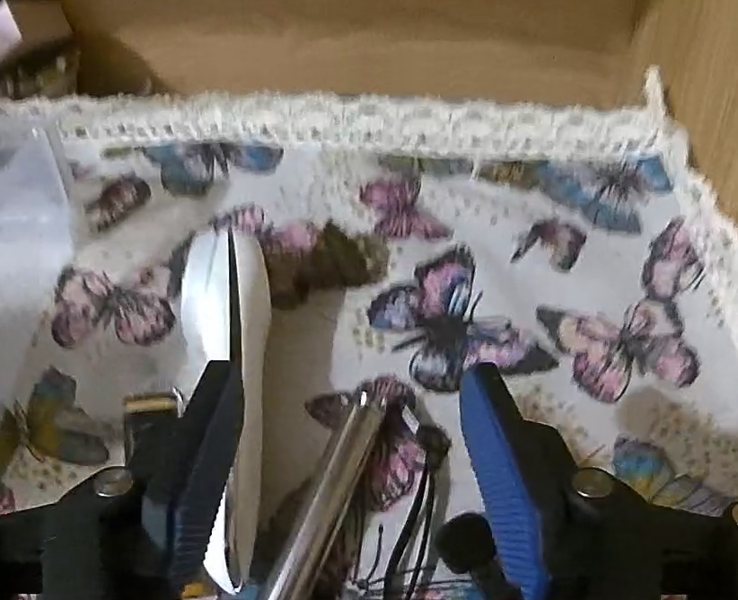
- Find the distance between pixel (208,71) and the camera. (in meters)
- 0.390 meters
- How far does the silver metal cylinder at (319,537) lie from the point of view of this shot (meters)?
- 0.170 meters
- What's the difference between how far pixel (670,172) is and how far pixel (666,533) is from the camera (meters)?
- 0.206 meters
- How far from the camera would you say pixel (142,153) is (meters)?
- 0.317 meters
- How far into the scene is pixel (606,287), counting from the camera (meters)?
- 0.250 meters
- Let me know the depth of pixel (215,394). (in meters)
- 0.100 meters
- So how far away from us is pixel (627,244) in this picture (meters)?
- 0.269 meters
